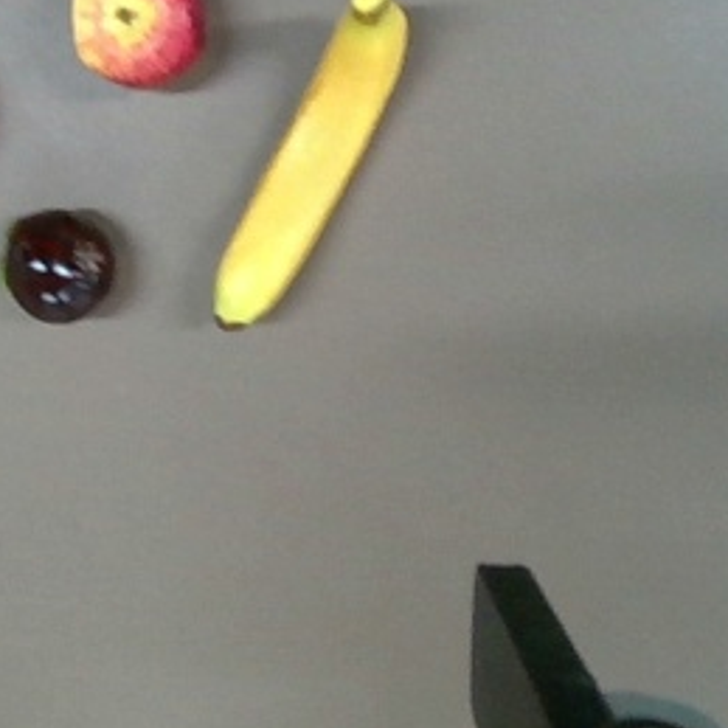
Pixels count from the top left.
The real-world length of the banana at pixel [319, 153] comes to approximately 0.182 m.
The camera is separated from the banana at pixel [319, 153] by 0.552 m.
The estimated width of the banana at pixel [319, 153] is 0.037 m.
